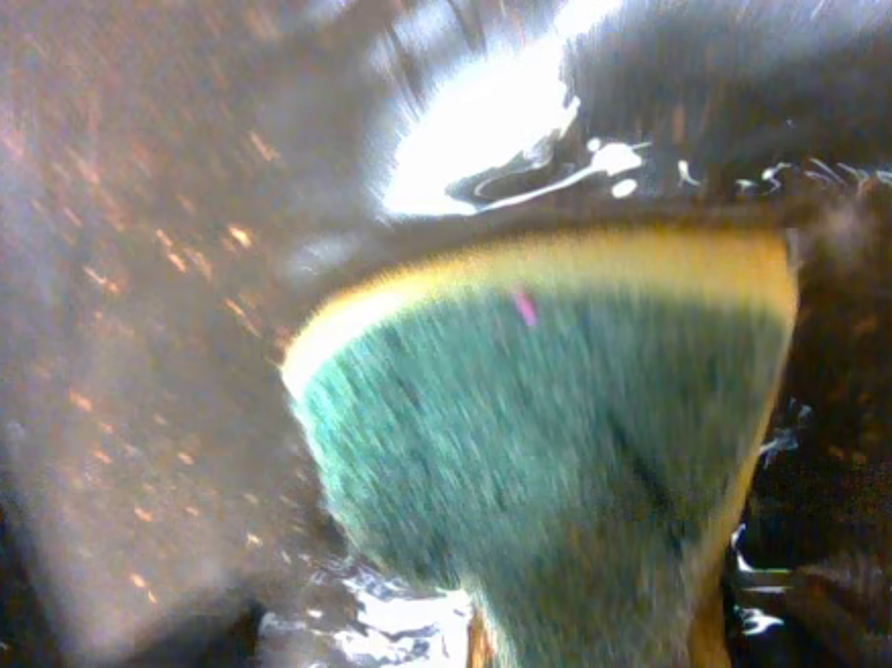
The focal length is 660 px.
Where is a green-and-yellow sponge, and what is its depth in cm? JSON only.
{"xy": [546, 449], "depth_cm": 7.5}
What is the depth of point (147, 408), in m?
0.10
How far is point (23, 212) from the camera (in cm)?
9.9
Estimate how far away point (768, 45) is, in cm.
7.4
